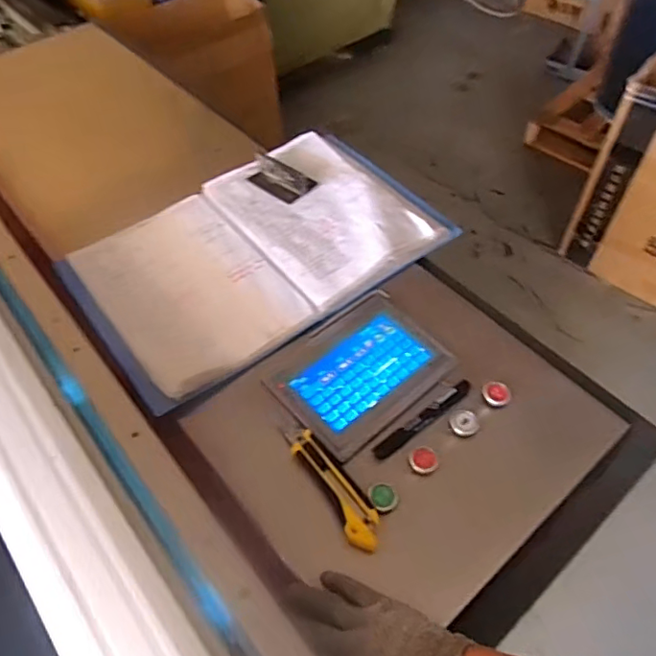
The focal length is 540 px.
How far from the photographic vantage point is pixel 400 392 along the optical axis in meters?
0.631

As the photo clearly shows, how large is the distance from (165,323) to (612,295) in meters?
1.490

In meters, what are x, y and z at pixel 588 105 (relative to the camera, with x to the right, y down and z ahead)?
(0.955, -0.814, 1.986)

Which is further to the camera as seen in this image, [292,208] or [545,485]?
[292,208]

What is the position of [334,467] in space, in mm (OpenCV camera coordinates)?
(6, 143, 555)

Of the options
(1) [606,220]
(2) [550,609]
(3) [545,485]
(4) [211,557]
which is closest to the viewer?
(4) [211,557]

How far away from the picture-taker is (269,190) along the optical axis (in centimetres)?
83.4

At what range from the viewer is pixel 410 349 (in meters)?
0.661

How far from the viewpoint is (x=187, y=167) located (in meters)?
0.946

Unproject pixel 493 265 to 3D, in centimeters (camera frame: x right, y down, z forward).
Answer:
(52.1, -19.8, 170.4)

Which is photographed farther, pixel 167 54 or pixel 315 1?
pixel 315 1

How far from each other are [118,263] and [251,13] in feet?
4.346

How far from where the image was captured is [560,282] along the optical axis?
1751 millimetres

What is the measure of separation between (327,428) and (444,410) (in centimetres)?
13.3

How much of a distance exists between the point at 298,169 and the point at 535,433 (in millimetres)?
518

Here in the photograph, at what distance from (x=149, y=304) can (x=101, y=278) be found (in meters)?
0.088

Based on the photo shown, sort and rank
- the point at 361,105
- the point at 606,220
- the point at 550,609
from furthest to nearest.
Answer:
the point at 361,105 → the point at 606,220 → the point at 550,609

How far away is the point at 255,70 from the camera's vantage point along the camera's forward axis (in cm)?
175.3

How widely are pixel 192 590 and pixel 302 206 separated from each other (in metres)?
0.548

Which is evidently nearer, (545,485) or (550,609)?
(545,485)

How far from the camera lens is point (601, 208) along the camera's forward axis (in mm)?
1540

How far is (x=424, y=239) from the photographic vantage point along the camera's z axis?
725 mm

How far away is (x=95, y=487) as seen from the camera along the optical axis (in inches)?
17.40
